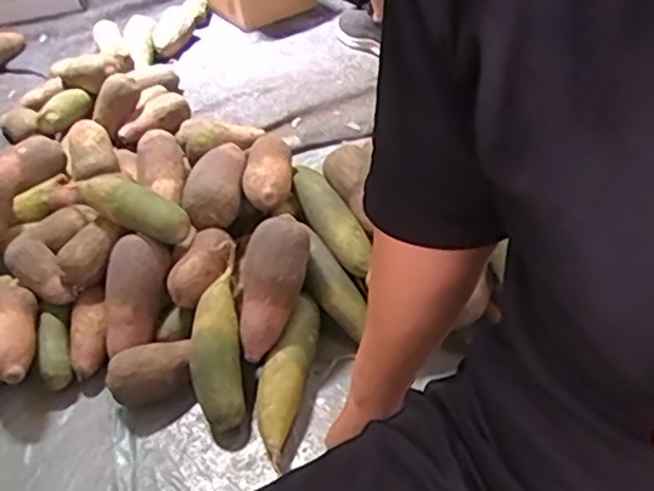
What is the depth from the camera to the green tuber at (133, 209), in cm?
91.3
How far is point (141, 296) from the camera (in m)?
0.86
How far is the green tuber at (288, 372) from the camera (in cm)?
81.6
